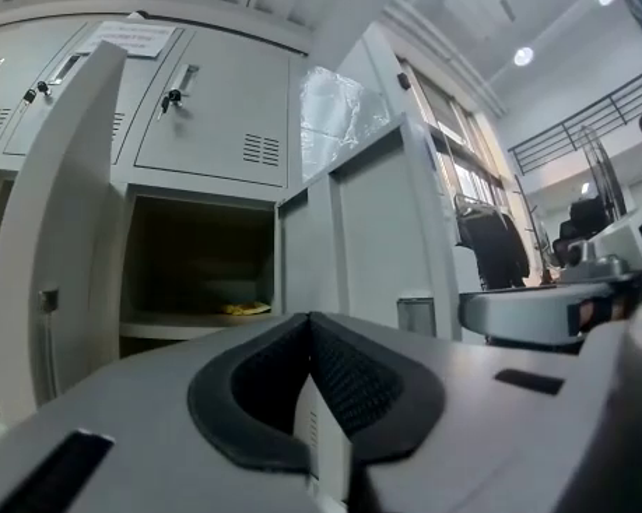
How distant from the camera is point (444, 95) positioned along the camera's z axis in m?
3.349

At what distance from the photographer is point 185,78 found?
274 mm

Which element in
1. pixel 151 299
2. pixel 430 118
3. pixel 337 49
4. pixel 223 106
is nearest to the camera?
pixel 223 106

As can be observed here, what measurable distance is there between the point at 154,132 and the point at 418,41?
468.6 cm

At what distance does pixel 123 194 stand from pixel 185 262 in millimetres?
381

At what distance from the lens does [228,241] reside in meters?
0.641

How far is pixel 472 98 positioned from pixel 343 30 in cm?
506.7

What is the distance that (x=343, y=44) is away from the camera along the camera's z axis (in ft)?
3.077

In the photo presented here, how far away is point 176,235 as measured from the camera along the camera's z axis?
1.824 ft

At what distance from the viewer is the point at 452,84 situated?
3.269 m

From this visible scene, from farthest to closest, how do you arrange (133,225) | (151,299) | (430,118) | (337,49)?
1. (430,118)
2. (337,49)
3. (151,299)
4. (133,225)

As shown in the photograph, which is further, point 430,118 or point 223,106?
point 430,118

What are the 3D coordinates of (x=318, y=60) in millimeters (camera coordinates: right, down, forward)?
(-2, -1326, 1062)

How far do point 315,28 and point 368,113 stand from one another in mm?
1138

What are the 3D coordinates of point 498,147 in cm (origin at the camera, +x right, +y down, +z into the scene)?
(417.6, -230.7, 365.7)

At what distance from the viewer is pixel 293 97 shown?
15.45 inches

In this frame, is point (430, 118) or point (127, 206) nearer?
point (127, 206)

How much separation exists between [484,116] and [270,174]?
6.247 m

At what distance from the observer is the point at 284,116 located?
375mm

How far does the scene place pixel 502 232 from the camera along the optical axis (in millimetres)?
1382

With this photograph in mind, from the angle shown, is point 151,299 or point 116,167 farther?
point 151,299

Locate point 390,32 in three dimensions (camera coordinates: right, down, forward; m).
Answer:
(1.275, -3.674, 2.255)

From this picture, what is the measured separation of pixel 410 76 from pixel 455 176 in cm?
198.3
